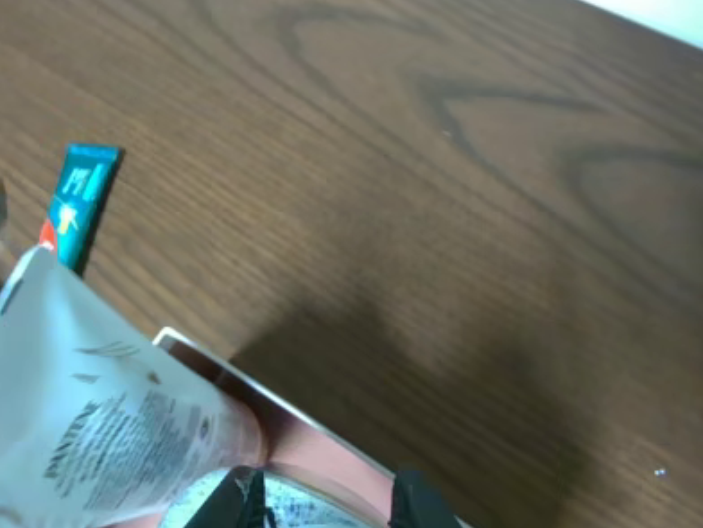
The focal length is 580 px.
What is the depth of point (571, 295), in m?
0.31
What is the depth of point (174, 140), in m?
0.36
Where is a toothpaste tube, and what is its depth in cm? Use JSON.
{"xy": [94, 160], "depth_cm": 35.7}
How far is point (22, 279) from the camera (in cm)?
11.6
